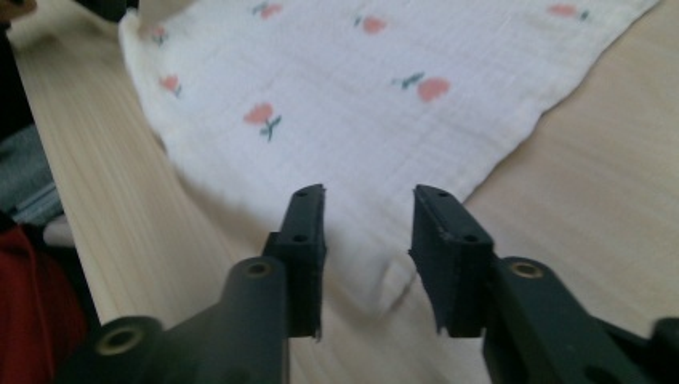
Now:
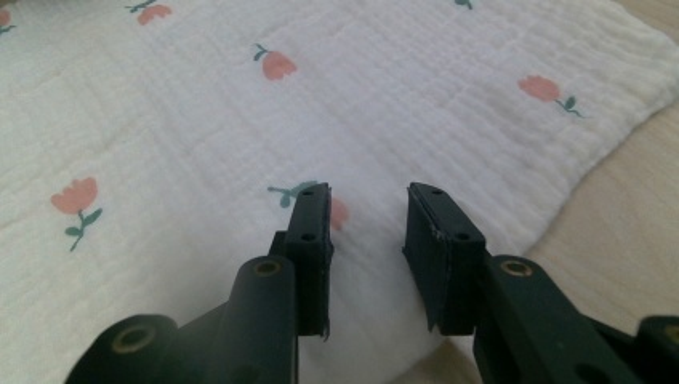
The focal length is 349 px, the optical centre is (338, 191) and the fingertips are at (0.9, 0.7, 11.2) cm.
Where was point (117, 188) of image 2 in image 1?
[285, 105]
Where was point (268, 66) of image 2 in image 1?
[367, 25]
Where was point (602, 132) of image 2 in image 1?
[610, 26]
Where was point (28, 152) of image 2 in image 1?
[214, 95]
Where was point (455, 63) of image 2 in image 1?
[499, 5]
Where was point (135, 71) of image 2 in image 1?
[271, 41]
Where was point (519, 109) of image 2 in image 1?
[549, 23]
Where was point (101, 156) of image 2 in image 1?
[266, 92]
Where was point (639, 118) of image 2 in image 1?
[635, 16]
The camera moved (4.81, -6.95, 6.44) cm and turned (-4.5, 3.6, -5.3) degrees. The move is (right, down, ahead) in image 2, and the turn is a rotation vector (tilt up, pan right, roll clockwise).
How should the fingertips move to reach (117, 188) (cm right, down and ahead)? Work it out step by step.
In image 1: (285, 105)
Lens distortion: small
Without the rotation = (285, 105) rotated by (4.5, -3.6, 5.3) degrees = (271, 68)
Disparity in x = 271 − 117 = 154 px
Pixels from centre = 271 − 338 = -67 px
Depth = (focal length × move right − pixels from centre × move ahead) / disparity = (349 × 4.81 − (-67) × 6.44) / 154 = (1678.69 − (-431.48)) / 154 = 2110.17 / 154 = 13.7 cm
Right of the camera = (x − centre x) × depth / focal length = (117 − 338) × 13.7 / 349 = -8.7 cm
Down from the camera = (y − centre y) × depth / focal length = (188 − 191) × 13.7 / 349 = -0.1 cm
From the fingertips = (right, down, depth) − fingertips = (-8.7, -0.1, 13.7) − (0.9, 0.7, 11.2) = (-9.6, -0.8, 2.5) cm
Between the fingers? no
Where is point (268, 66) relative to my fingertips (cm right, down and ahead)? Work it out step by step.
In image 1: (367, 25)
Lens distortion: small
Without the rotation = (367, 25) rotated by (4.5, -3.6, 5.3) degrees = (363, -7)
Disparity in x = 363 − 268 = 95 px
Pixels from centre = 363 − 338 = 25 px
Depth = (focal length × move right − pixels from centre × move ahead) / disparity = (349 × 4.81 − 25 × 6.44) / 95 = (1678.69 − 161) / 95 = 1517.69 / 95 = 16.0 cm
Right of the camera = (x − centre x) × depth / focal length = (268 − 338) × 16.0 / 349 = -3.2 cm
Down from the camera = (y − centre y) × depth / focal length = (66 − 191) × 16.0 / 349 = -5.7 cm
From the fingertips = (right, down, depth) − fingertips = (-3.2, -5.7, 16.0) − (0.9, 0.7, 11.2) = (-4.1, -6.4, 4.8) cm
Between the fingers? no
